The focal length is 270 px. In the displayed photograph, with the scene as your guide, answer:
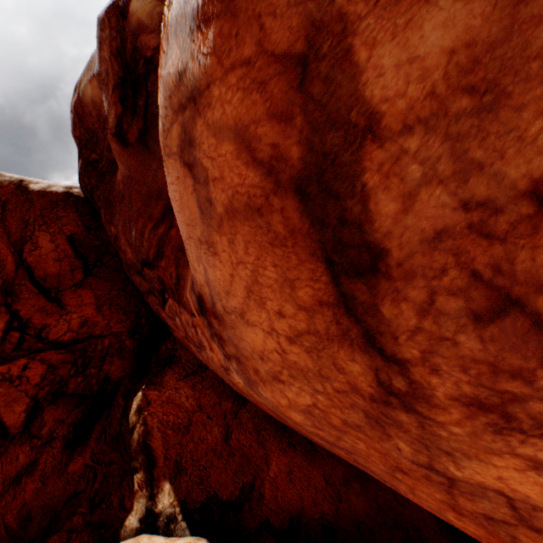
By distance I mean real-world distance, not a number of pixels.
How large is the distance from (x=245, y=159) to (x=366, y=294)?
167 centimetres

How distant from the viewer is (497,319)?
72.1 inches

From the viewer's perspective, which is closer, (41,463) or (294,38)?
(294,38)

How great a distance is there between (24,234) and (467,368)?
577 inches

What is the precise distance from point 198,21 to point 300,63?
56.5 inches

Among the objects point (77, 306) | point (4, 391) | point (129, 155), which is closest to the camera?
point (129, 155)

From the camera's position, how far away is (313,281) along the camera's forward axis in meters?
2.52

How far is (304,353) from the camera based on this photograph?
3.10 meters

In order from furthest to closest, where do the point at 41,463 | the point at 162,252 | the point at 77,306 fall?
the point at 77,306, the point at 41,463, the point at 162,252

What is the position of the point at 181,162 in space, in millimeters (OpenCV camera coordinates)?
(-1117, -1361, 3389)

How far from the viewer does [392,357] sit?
92.5 inches

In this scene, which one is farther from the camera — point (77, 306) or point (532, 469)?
point (77, 306)

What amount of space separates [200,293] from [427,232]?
354cm

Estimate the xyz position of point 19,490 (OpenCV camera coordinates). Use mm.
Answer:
(-7205, 6261, 7750)

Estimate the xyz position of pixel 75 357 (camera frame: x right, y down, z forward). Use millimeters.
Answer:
(-7884, 3457, 10898)

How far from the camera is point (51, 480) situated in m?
8.16

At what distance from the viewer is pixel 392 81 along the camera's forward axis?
7.16 ft

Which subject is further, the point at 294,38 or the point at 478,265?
the point at 294,38

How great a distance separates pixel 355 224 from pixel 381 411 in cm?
199

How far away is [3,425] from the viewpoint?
8.93m

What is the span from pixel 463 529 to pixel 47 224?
604 inches

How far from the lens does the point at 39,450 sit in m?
8.70

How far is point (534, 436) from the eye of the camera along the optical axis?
195cm
